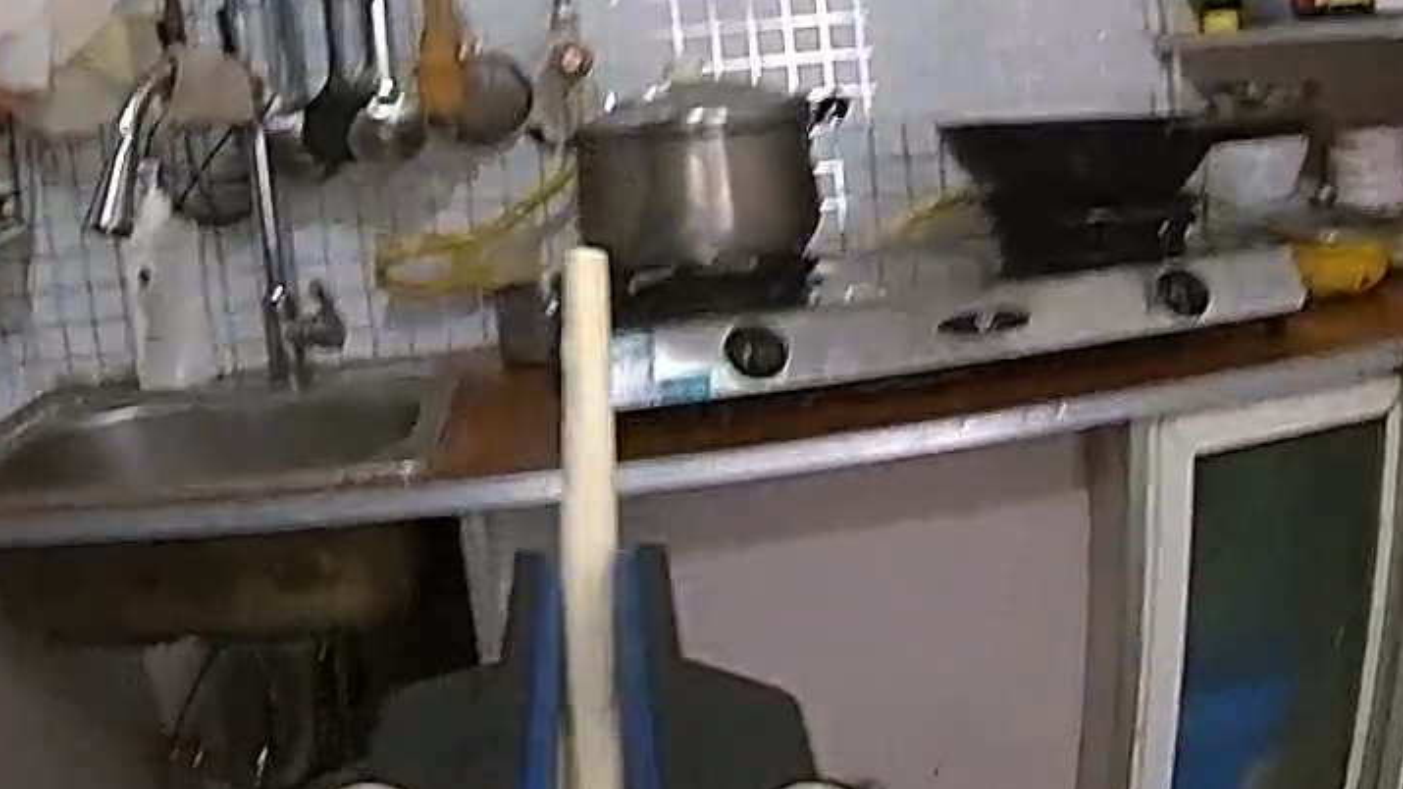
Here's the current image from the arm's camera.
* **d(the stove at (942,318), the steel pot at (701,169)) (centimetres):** 26.5
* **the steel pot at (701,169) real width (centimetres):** 23.2
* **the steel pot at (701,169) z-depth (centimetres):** 112.9
